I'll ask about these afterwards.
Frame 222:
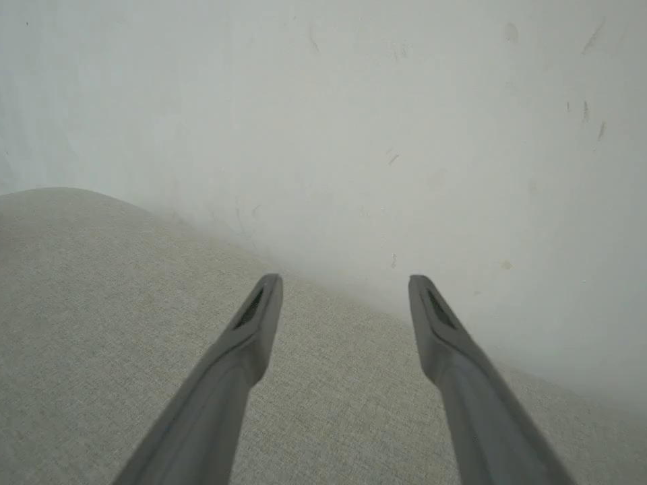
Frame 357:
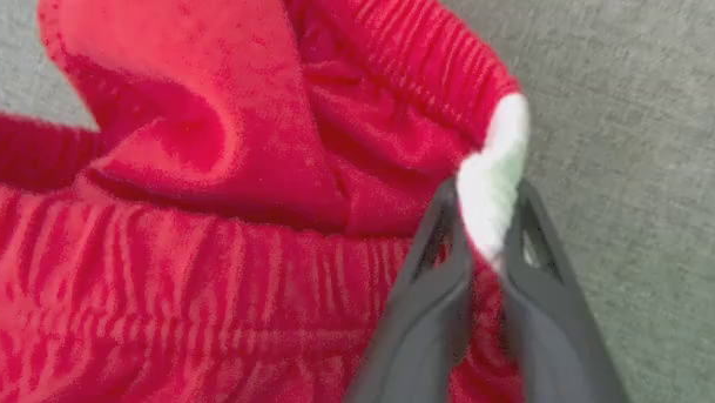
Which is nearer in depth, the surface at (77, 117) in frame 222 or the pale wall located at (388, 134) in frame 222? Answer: pale wall located at (388, 134) in frame 222
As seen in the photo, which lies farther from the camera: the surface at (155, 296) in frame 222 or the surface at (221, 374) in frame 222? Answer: surface at (155, 296) in frame 222
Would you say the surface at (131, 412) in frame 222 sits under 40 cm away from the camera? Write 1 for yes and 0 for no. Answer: 1
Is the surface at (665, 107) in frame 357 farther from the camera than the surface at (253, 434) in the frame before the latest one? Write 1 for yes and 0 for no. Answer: 0
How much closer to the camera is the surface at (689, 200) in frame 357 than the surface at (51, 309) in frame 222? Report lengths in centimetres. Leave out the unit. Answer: 15.8
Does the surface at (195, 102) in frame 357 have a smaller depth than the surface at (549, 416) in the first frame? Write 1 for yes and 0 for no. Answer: 1
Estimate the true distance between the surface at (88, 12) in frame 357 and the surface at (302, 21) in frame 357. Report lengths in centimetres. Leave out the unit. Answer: 3.8
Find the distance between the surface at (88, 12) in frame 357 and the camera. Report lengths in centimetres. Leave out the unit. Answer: 11.3
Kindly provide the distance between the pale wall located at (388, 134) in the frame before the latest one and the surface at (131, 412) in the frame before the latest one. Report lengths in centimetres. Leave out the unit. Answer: 31.9
